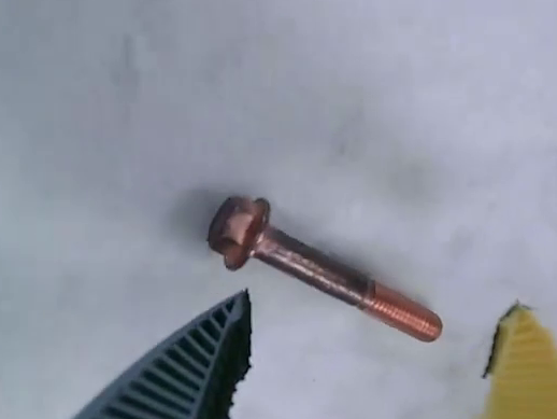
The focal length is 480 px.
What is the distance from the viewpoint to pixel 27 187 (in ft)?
0.410

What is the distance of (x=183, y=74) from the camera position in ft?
0.404

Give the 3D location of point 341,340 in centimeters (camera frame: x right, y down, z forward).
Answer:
(1.9, 4.0, 14.7)

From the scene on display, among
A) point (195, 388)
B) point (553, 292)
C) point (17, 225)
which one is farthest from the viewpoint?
point (553, 292)

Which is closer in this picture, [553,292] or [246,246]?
[246,246]

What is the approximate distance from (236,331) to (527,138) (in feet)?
0.314

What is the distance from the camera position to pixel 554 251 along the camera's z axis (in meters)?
0.146

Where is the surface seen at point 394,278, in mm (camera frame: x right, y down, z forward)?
(34, 20, 143)

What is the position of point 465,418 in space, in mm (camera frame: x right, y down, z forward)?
(61, 68, 159)

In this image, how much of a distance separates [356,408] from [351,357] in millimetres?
19

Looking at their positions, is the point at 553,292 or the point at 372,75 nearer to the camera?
the point at 372,75

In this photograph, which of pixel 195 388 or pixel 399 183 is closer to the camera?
pixel 195 388

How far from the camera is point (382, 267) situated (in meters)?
0.142

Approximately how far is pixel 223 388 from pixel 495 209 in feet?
0.302

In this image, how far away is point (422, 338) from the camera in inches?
5.74

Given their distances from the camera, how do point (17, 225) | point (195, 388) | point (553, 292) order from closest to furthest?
point (195, 388) → point (17, 225) → point (553, 292)

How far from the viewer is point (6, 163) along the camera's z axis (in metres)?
0.123

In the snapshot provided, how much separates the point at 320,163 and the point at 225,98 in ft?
0.101

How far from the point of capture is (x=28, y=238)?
0.420ft

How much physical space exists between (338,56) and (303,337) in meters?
0.081

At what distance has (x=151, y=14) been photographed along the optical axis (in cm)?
11.9

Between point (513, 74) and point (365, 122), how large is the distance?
4.2cm

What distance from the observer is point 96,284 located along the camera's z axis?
0.438 ft
